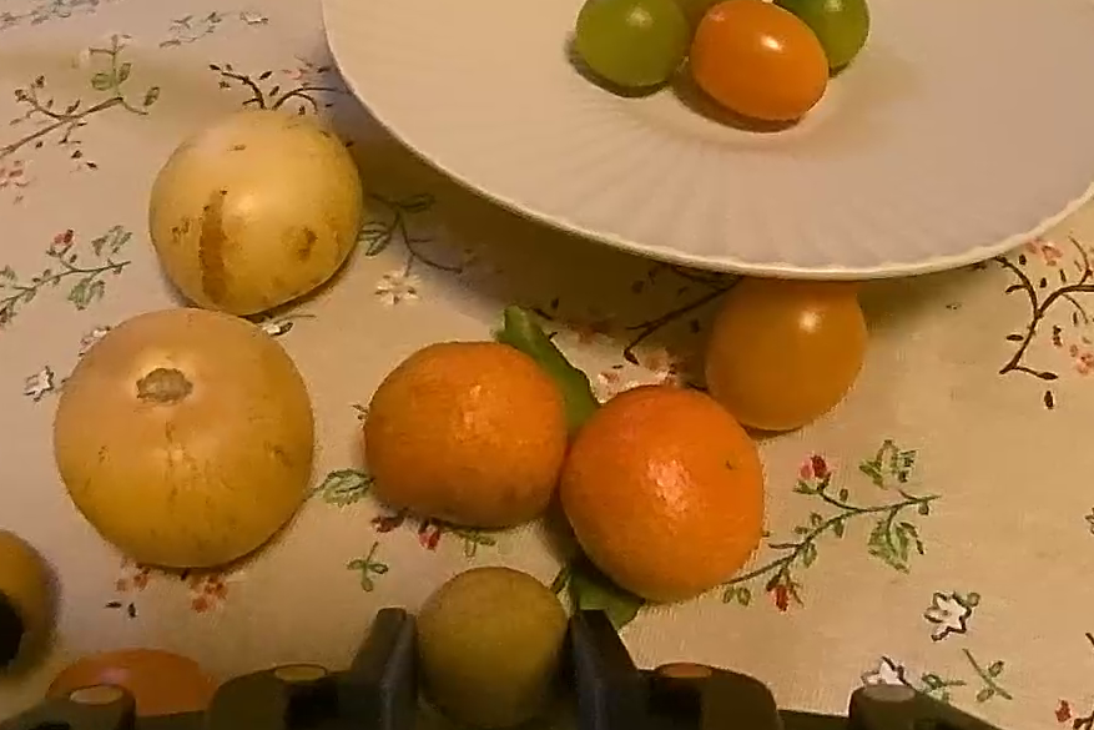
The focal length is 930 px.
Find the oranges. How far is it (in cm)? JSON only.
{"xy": [659, 489], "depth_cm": 15.3}
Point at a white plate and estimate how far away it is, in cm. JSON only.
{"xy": [447, 121], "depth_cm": 19.4}
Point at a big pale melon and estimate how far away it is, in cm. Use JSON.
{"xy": [183, 434], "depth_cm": 15.6}
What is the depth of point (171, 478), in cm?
15.5
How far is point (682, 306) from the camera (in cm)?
20.8
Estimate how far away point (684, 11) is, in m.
0.229
